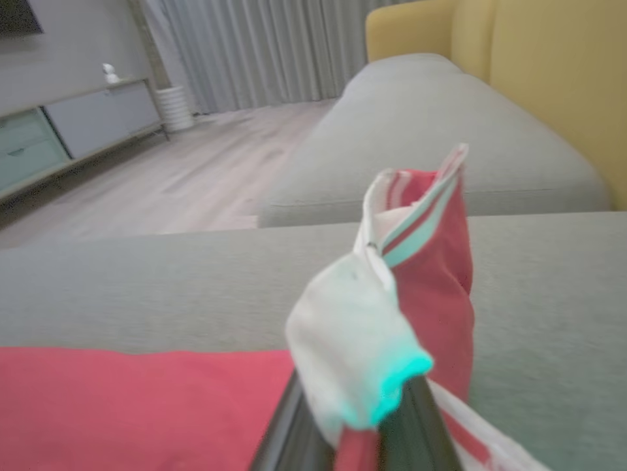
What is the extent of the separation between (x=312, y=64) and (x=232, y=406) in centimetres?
370.4

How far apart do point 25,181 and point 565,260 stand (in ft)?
8.014

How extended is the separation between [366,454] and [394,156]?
1.755 feet

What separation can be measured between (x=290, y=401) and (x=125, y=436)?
127 mm

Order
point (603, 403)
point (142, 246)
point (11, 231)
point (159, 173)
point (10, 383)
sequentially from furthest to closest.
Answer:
point (159, 173) → point (11, 231) → point (142, 246) → point (10, 383) → point (603, 403)

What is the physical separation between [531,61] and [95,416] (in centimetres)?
107.0

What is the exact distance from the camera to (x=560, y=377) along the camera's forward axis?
0.146 metres

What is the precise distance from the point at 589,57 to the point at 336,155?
476 millimetres

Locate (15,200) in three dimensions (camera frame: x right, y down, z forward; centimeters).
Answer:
(-187.3, -21.6, 222.1)

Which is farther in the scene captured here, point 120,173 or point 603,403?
point 120,173

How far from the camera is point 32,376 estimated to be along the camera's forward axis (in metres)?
0.188

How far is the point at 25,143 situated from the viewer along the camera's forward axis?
6.304 ft

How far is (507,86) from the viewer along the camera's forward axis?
39.05 inches

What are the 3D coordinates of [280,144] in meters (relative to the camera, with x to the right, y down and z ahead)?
(-0.207, -0.587, 2.200)

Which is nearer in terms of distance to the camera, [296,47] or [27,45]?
[27,45]

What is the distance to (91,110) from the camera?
2300mm

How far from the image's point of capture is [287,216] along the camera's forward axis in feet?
1.746

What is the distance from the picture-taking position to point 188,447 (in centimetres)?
13.5

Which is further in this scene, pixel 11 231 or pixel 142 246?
pixel 11 231

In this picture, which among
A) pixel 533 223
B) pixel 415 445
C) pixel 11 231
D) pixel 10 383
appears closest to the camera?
pixel 415 445

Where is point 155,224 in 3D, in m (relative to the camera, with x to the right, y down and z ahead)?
(-0.663, -0.044, 1.455)

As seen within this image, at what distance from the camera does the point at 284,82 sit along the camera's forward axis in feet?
11.638

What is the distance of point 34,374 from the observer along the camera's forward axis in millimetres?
190
